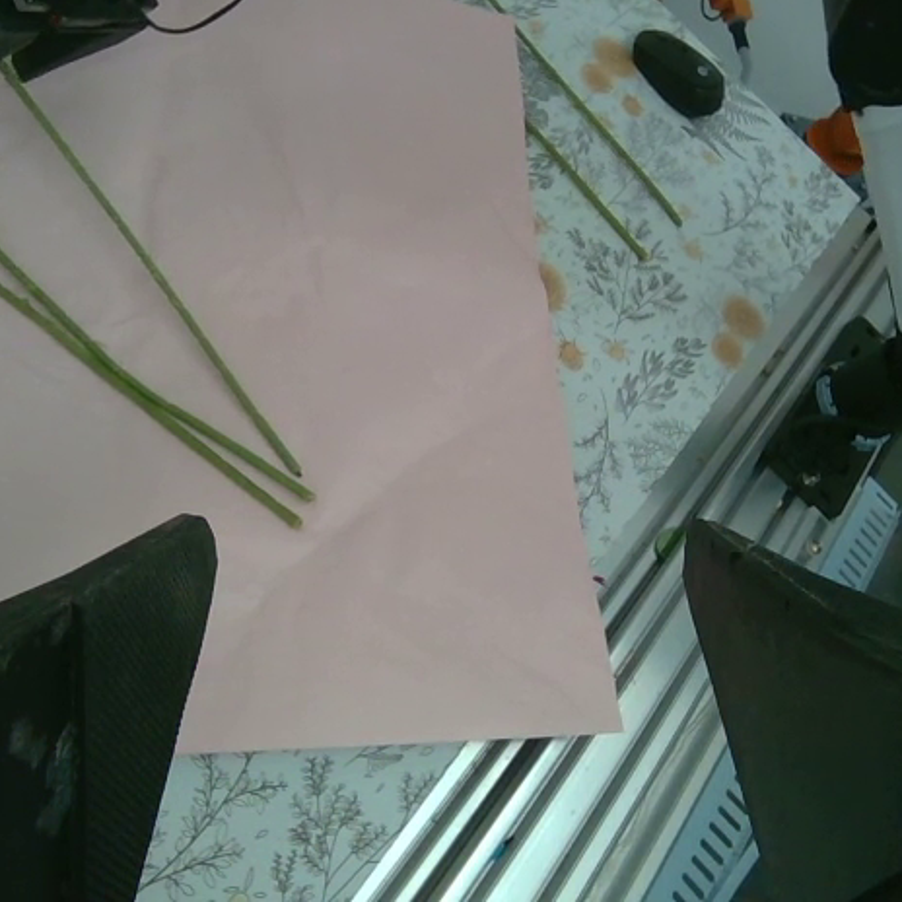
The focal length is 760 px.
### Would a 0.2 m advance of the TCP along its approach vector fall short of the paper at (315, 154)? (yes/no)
Yes.

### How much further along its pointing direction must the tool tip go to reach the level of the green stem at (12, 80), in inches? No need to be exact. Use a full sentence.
In the pointing direction, the distance still to close between the jaws and the green stem at (12, 80) is 14 in.

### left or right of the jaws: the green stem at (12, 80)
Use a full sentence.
With respect to the fingers, the green stem at (12, 80) is located on the left.

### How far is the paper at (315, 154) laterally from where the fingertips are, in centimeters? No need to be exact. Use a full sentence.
The left-right offset of the paper at (315, 154) with respect to the end effector is 9 cm to the left.

